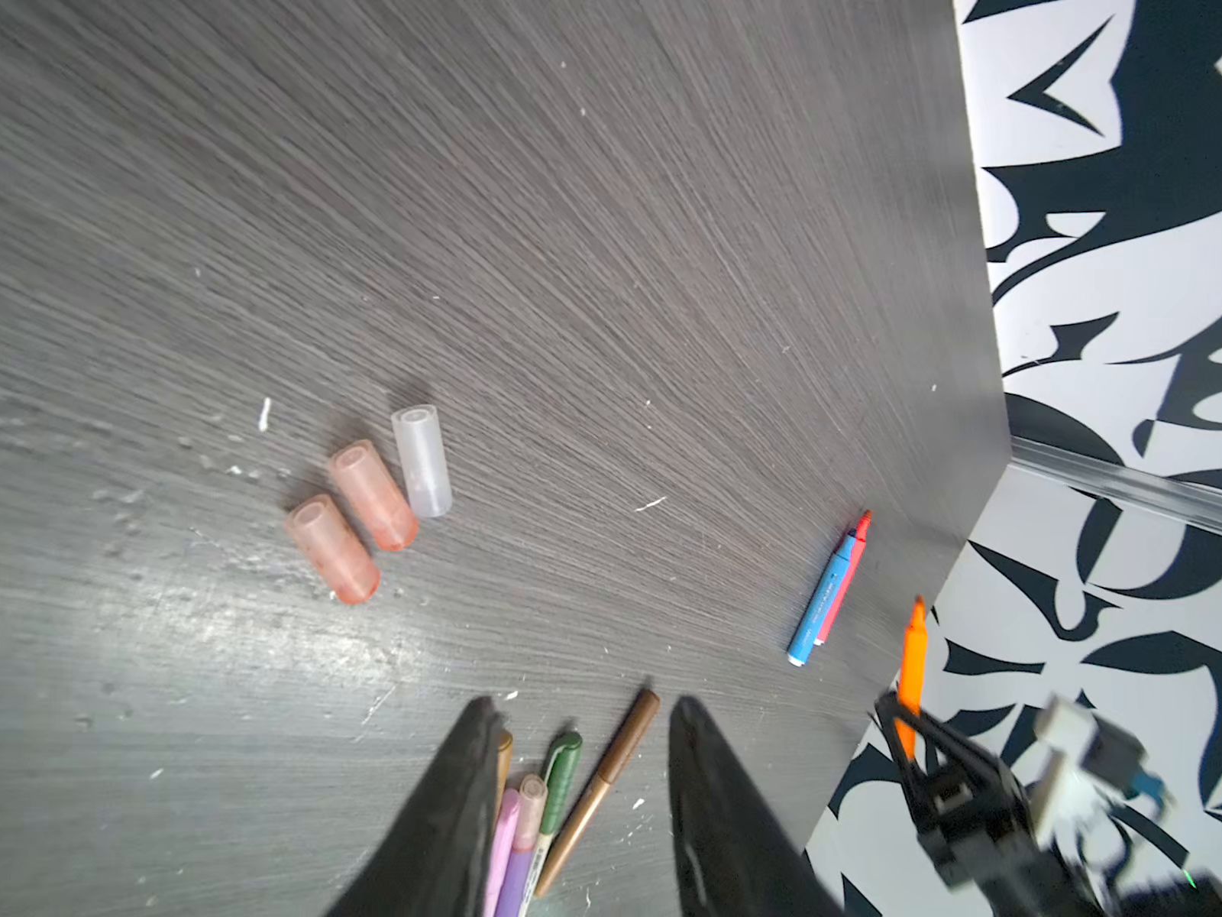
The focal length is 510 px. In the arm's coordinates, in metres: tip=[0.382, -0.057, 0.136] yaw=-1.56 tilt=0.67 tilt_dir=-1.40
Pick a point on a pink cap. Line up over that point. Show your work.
Pink cap: pixel (319, 529)
Going straight down, the gripper lands at: (382, 504)
Error right in the picture: about -0.020 m
Error up in the picture: about -0.002 m
Picture right, in the arm's axes = (cos(yaw), sin(yaw)) = (cos(-1.56), sin(-1.56)) = (0.011, -1.000)
Picture up, in the arm's axes = (-sin(yaw), cos(yaw)) = (1.000, 0.011)
Move = error right * picture right + error up * picture up = -0.020 * (0.011, -1.000) + (-0.002) * (1.000, 0.011) = (-0.002, 0.020) m
Goal = tip + move = (0.382, -0.057) + (-0.002, 0.020) = (0.380, -0.037) m
Distance to move = sqrt((-0.002)^2 + 0.020^2) = 0.02010 m
Lined up to begin with (within 0.02 m)? 0.02010 >= 0.02, so no
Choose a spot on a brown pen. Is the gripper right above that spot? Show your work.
Brown pen: pixel (645, 708)
Going straight down, the gripper lands at: (382, 504)
Error right in the picture: about 0.142 m
Error up in the picture: about -0.185 m
Picture right, in the arm's axes = (cos(yaw), sin(yaw)) = (cos(-1.56), sin(-1.56)) = (0.011, -1.000)
Picture up, in the arm's axes = (-sin(yaw), cos(yaw)) = (1.000, 0.011)
Move = error right * picture right + error up * picture up = 0.142 * (0.011, -1.000) + (-0.185) * (1.000, 0.011) = (-0.183, -0.144) m
Goal = tip + move = (0.382, -0.057) + (-0.183, -0.144) = (0.199, -0.201) m
Distance to move = sqrt((-0.183)^2 + (-0.144)^2) = 0.233 m
Lined up (within 0.02 m)? 0.233 >= 0.02, so no
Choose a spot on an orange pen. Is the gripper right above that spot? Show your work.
Orange pen: pixel (905, 733)
Going straight down, the gripper lands at: (382, 504)
Error right in the picture: about 0.343 m
Error up in the picture: about -0.267 m
Picture right, in the arm's axes = (cos(yaw), sin(yaw)) = (cos(-1.56), sin(-1.56)) = (0.011, -1.000)
Picture up, in the arm's axes = (-sin(yaw), cos(yaw)) = (1.000, 0.011)
Move = error right * picture right + error up * picture up = 0.343 * (0.011, -1.000) + (-0.267) * (1.000, 0.011) = (-0.263, -0.346) m
Goal = tip + move = (0.382, -0.057) + (-0.263, -0.346) = (0.119, -0.403) m
Distance to move = sqrt((-0.263)^2 + (-0.346)^2) = 0.435 m
Lined up (within 0.02 m)? 0.435 >= 0.02, so no
